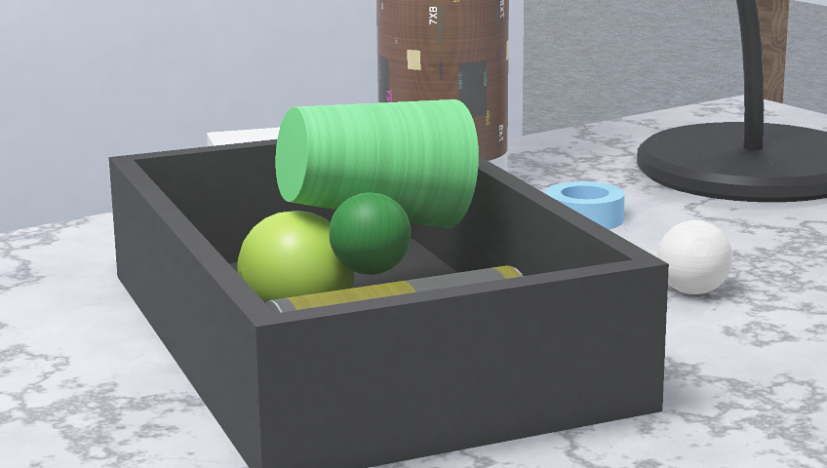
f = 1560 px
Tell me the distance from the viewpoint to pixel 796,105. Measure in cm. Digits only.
478.3
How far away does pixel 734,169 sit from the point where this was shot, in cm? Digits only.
109.1
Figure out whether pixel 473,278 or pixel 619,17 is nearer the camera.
pixel 473,278
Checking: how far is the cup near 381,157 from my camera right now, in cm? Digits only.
81.3
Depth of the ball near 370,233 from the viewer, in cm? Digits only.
78.9
